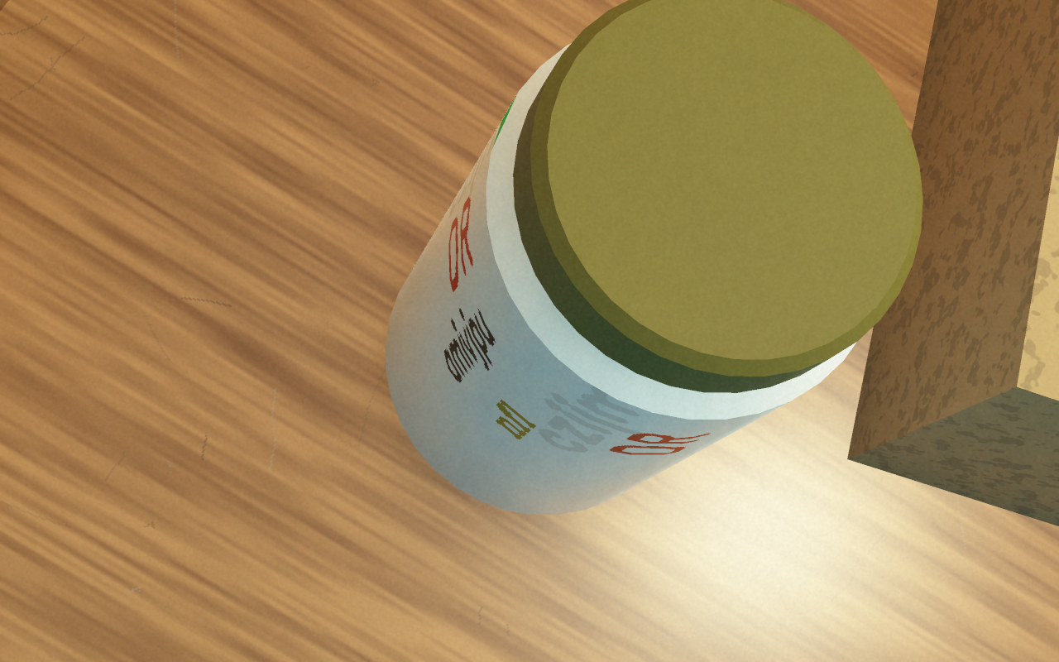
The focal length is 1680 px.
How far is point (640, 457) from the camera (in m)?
0.287
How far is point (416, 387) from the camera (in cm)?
32.6
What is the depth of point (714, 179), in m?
0.244
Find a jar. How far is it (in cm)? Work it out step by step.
Pixel: (654, 251)
Edges: (510, 106), (776, 408)
Span in the image = sqrt((776 - 510)^2 + (408 - 106)^2) = 402 px
Physical span: about 6.2 cm
Distance from the camera = focal length * physical span / span in the image = 1680 * 6.2 / 402 = 25.9 cm
